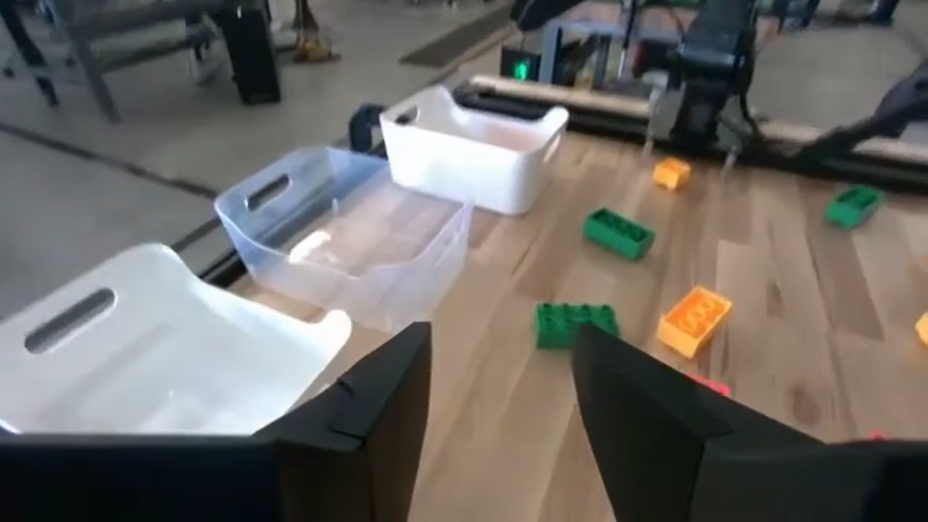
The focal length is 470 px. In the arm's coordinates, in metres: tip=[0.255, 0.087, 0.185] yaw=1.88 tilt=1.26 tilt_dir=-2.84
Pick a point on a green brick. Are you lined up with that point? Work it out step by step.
Green brick: at (558, 318)
Going straight down, the gripper lands: below the picture
Gap right in the picture ~ 0.063 m
Gap up in the picture ~ 0.195 m
Picture right, in the arm's axes = (cos(yaw), sin(yaw)) = (cos(1.88), sin(1.88)) = (-0.304, 0.953)
Picture up, in the arm's axes = (-sin(yaw), cos(yaw)) = (-0.953, -0.304)
Move = gap right * picture right + gap up * picture up = 0.063 * (-0.304, 0.953) + 0.195 * (-0.953, -0.304) = (-0.205, 0.001) m
Goal = tip + move = (0.255, 0.087) + (-0.205, 0.001) = (0.050, 0.088) m
Length of the move = sqrt((-0.205)**2 + 0.001**2) = 0.205 m
Lined up (within 0.02 m)? 0.205 >= 0.02, so no
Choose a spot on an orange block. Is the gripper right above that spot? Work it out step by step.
Orange block: at (690, 321)
Going straight down, the gripper lands: below the picture
Gap right in the picture ~ 0.167 m
Gap up in the picture ~ 0.190 m
Picture right, in the arm's axes = (cos(yaw), sin(yaw)) = (cos(1.88), sin(1.88)) = (-0.304, 0.953)
Picture up, in the arm's axes = (-sin(yaw), cos(yaw)) = (-0.953, -0.304)
Move = gap right * picture right + gap up * picture up = 0.167 * (-0.304, 0.953) + 0.190 * (-0.953, -0.304) = (-0.232, 0.101) m
Goal = tip + move = (0.255, 0.087) + (-0.232, 0.101) = (0.023, 0.188) m
Length of the move = sqrt((-0.232)**2 + 0.101**2) = 0.253 m
Lined up (within 0.02 m)? 0.253 >= 0.02, so no
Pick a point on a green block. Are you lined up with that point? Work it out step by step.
Green block: at (611, 231)
Going straight down, the gripper lands: below the picture
Gap right in the picture ~ 0.133 m
Gap up in the picture ~ 0.314 m
Picture right, in the arm's axes = (cos(yaw), sin(yaw)) = (cos(1.88), sin(1.88)) = (-0.304, 0.953)
Picture up, in the arm's axes = (-sin(yaw), cos(yaw)) = (-0.953, -0.304)
Move = gap right * picture right + gap up * picture up = 0.133 * (-0.304, 0.953) + 0.314 * (-0.953, -0.304) = (-0.340, 0.031) m
Goal = tip + move = (0.255, 0.087) + (-0.340, 0.031) = (-0.085, 0.118) m
Length of the move = sqrt((-0.340)**2 + 0.031**2) = 0.341 m
Lined up (within 0.02 m)? 0.341 >= 0.02, so no
